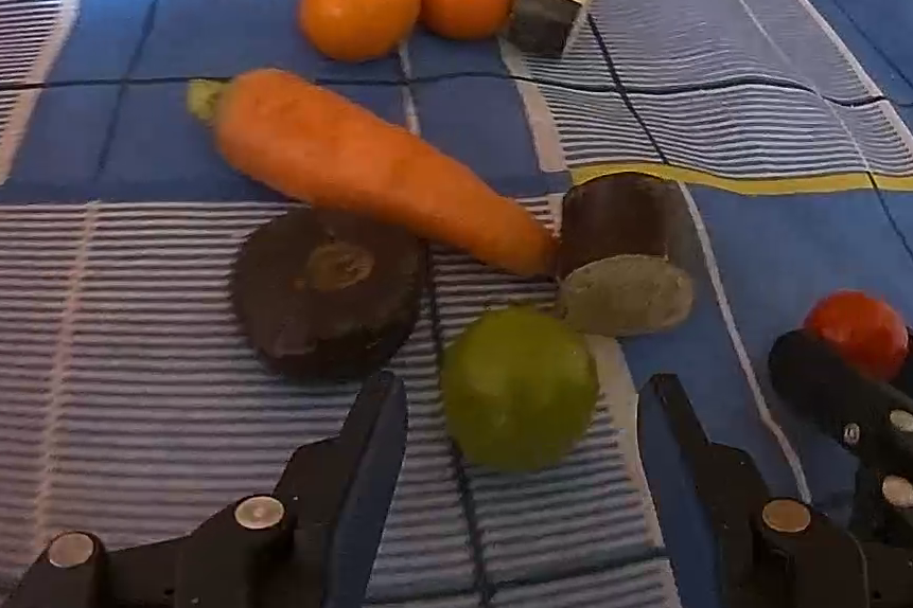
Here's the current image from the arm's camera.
<question>Width of the green fruit near column 522, row 389 please. (Unit: centimeters)</question>
<answer>About 3.1 cm</answer>
